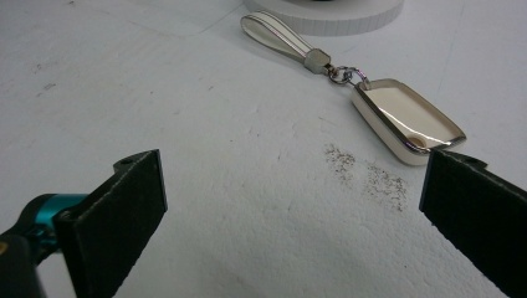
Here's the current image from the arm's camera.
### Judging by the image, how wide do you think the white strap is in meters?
0.022 metres

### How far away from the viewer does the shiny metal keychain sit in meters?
0.160 metres

